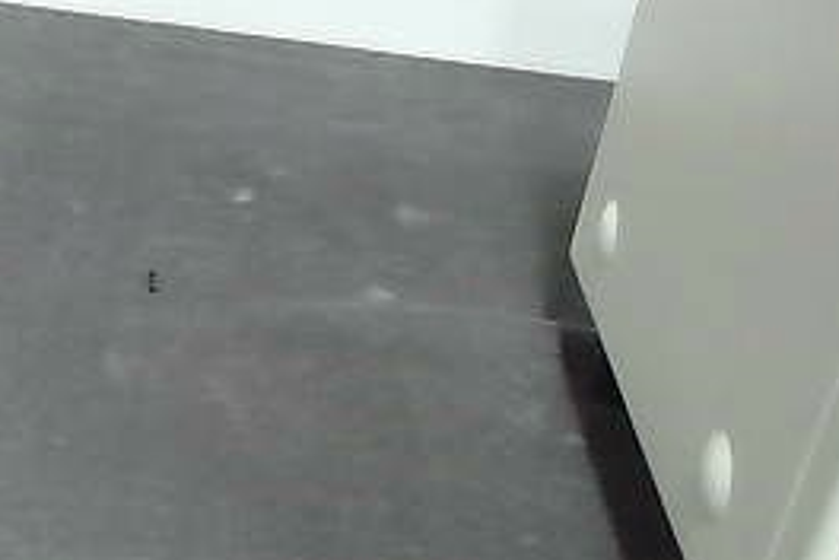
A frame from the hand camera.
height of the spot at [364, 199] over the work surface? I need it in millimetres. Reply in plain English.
Relative to the work surface, the height of the spot at [364, 199] is 0 millimeters.
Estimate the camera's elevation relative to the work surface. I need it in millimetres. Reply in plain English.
The lens's height over the work surface is 214 millimeters.
